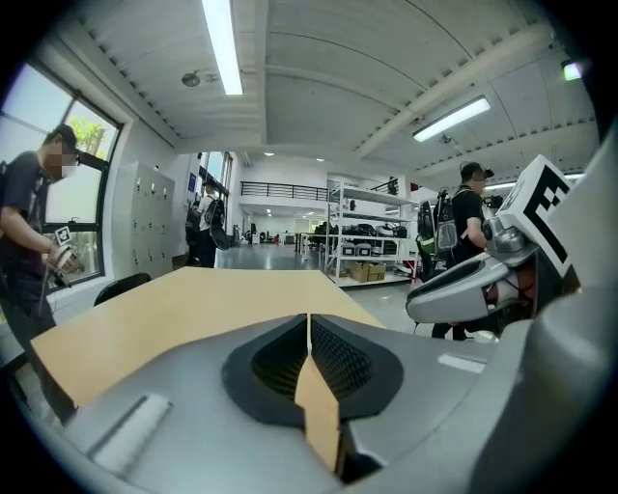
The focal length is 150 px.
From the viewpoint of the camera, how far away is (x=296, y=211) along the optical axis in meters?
5.00

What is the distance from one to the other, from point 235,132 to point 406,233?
3.79 meters

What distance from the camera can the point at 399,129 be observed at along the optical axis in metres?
1.62

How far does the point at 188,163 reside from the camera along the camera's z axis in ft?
8.11

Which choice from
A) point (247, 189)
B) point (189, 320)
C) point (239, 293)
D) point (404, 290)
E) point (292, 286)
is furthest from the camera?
point (247, 189)

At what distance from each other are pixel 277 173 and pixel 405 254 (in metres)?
4.34

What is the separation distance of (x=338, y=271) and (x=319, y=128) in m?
2.40

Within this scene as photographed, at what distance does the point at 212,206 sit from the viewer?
77.83 inches

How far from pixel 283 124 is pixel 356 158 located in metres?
1.61

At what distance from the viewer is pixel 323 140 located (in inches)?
93.30

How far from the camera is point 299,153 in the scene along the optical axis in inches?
98.44

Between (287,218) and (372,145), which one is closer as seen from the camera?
(372,145)

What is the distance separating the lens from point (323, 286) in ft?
2.34

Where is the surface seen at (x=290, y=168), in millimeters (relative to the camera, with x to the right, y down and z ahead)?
(-623, -2537, 4376)

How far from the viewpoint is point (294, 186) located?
449.7cm

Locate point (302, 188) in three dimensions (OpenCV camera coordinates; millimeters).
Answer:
(-215, -1867, 4507)

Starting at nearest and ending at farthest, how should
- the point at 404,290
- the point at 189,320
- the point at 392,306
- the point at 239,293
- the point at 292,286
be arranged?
1. the point at 189,320
2. the point at 239,293
3. the point at 292,286
4. the point at 392,306
5. the point at 404,290

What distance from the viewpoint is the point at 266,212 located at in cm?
490.8

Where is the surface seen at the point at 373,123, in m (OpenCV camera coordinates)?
(0.998, -1.922, 1.776)

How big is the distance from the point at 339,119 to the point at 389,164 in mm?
1800

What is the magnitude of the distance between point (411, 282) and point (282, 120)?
3.99 meters

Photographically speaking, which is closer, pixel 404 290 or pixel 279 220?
pixel 404 290

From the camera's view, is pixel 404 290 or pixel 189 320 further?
pixel 404 290
